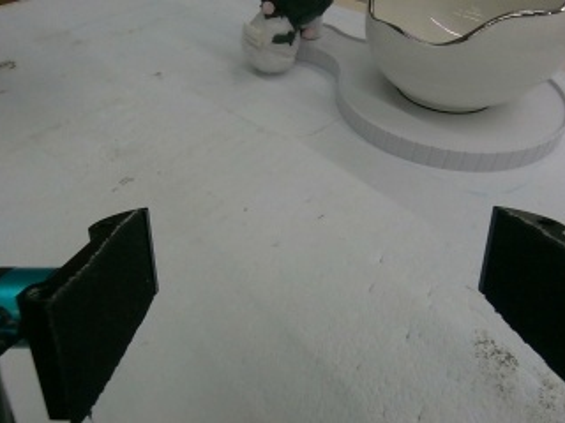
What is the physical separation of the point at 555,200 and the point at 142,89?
0.314 metres

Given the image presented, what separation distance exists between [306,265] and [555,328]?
0.419ft

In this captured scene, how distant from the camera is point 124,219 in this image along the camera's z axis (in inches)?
3.36

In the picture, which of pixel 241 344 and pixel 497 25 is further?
pixel 497 25

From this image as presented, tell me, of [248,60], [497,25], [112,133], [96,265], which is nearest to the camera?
[96,265]

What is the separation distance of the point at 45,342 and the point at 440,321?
16.1 centimetres

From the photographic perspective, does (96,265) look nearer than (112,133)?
Yes

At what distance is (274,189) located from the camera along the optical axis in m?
0.237

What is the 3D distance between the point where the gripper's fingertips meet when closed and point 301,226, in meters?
0.103

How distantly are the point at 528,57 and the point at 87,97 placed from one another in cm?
31.8

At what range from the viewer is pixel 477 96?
0.238 meters

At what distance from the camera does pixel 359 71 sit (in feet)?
1.023

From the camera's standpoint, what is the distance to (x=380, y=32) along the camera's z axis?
245 millimetres

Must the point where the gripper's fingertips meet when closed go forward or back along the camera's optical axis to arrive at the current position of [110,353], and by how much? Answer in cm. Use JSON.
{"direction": "back", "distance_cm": 3.9}

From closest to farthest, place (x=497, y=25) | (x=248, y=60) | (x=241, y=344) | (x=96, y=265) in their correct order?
1. (x=96, y=265)
2. (x=241, y=344)
3. (x=497, y=25)
4. (x=248, y=60)

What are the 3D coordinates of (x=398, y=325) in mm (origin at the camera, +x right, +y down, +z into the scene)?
(52, 51, 173)

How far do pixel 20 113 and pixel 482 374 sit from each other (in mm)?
357

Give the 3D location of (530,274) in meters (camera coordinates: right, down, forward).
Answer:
(0.052, 0.013, 0.081)

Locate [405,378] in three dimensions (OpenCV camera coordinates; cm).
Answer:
(5.0, 6.8, 15.7)

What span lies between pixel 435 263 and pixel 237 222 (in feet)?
0.352

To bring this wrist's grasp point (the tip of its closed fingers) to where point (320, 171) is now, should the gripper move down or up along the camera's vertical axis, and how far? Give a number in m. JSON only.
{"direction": "up", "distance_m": 0.032}

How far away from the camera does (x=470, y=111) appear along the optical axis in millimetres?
268

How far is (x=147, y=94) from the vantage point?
319 millimetres

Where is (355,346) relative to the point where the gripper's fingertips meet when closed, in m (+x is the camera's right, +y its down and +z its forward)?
(0.025, 0.052, 0.054)

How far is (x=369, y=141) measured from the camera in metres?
0.267

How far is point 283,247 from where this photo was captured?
20.5 centimetres

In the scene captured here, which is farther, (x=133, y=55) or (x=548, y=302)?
(x=133, y=55)
